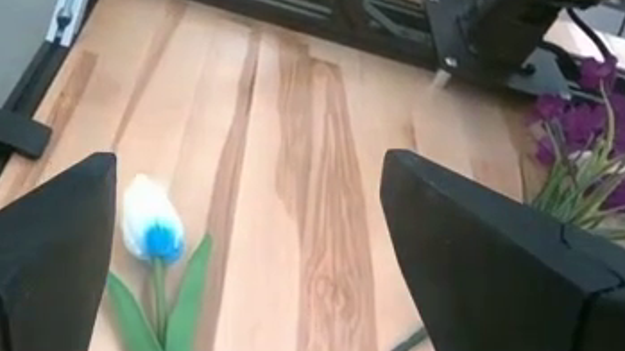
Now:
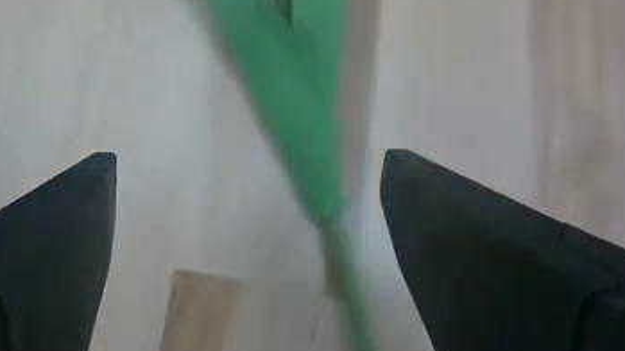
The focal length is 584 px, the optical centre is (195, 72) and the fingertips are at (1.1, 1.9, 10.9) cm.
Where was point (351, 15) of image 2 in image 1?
[198, 349]
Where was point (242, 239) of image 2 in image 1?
out of view
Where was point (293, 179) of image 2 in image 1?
out of view
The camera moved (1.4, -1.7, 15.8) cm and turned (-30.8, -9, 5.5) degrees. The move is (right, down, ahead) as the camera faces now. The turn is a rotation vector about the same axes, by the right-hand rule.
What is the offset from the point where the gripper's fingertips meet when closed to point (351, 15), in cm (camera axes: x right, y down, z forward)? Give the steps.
In image 1: (198, 349)
Lens distortion: small
With the camera's turn undone = (198, 349) rotated by (30.8, 9, -5.5) degrees = (298, 12)
Parallax in x = 298 − 351 = -53 px
Pixels from centre = 298 − 195 = 103 px
Depth = (focal length × move right − pixels from centre × move ahead) / parallax = (584 × 1.4 − 103 × 15.8) / (-53) = (817.6 − 1627.4) / (-53) = -809.8 / (-53) = 15.3 cm
Right of the camera = (x − centre x) × depth / focal length = (351 − 195) × 15.3 / 584 = 4.1 cm
Down from the camera = (y − centre y) × depth / focal length = (15 − 72) × 15.3 / 584 = -1.5 cm
Offset = (right, down, depth) − fingertips = (4.1, -1.5, 15.3) − (1.1, 1.9, 10.9) = (3.0, -3.4, 4.4) cm
Would the fingertips close on that exact spot? no
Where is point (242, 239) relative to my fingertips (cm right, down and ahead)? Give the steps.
In image 1: out of view, so can't triangulate
Estimated depth ≈ 14.0 cm
Right of the camera = (x − centre x) × depth / focal length = (242 − 195) × 14.0 / 584 = 1.1 cm
Down from the camera = (y − centre y) × depth / focal length = (239 − 72) × 14.0 / 584 = 4.0 cm
Offset = (right, down, depth) − fingertips = (1.1, 4.0, 14.0) − (1.1, 1.9, 10.9) = (0.0, 2.1, 3.1) cm
Would the fingertips close on that exact spot? no
